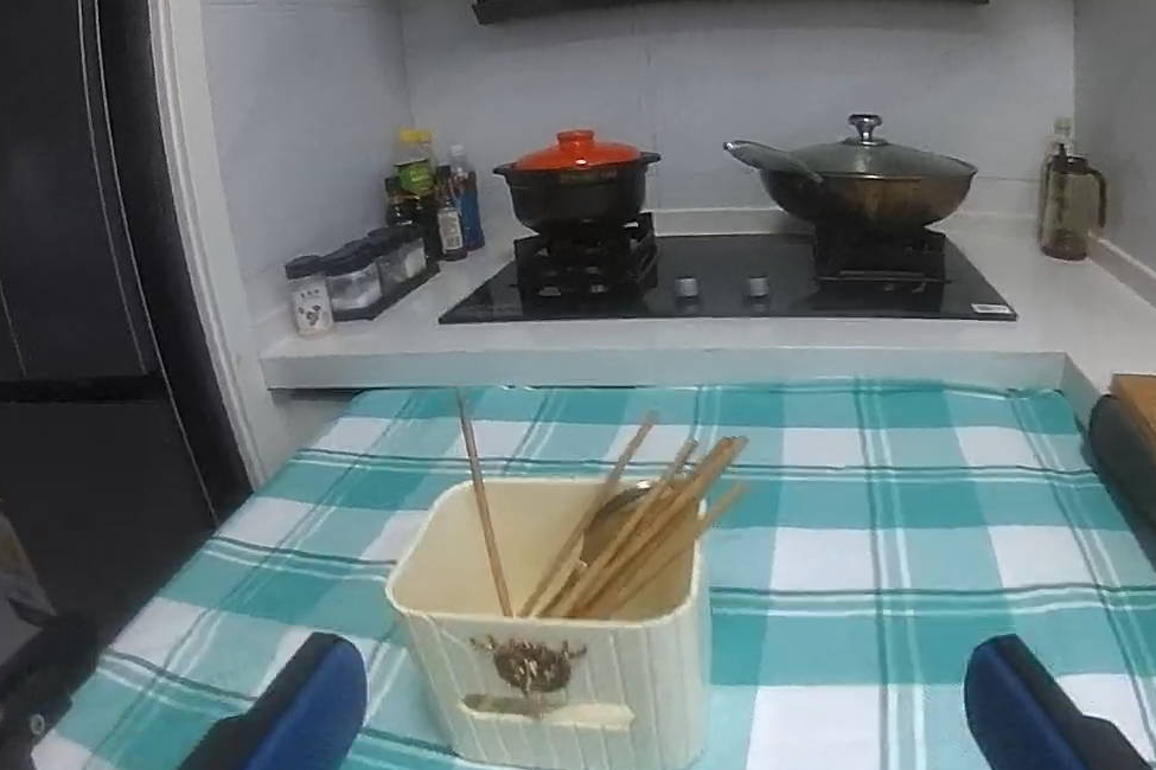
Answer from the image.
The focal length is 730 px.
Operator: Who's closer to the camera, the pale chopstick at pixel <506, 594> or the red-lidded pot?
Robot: The pale chopstick.
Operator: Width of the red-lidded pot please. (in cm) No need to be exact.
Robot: 20 centimetres.
